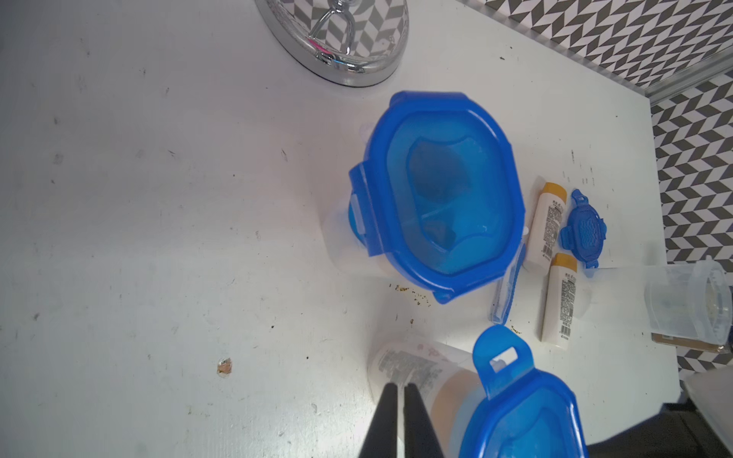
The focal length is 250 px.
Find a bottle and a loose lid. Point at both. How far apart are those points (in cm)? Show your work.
Bottle: at (549, 221), depth ≈ 33.7 cm
Loose lid: at (582, 229), depth ≈ 39.2 cm
Gap in the image plane ≈ 8.5 cm
Depth gap = 39.2 - 33.7 = 5.5 cm
Total distance = √(gap in the image plane² + depth gap²) = √(8.5² + 5.5²) = 10.1 cm
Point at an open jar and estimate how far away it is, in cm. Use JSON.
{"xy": [689, 300], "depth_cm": 26.7}
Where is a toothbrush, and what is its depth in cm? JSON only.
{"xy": [507, 291], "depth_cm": 31.9}
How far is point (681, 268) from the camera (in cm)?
28.9
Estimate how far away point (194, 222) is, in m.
0.192
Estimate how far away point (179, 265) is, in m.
0.185
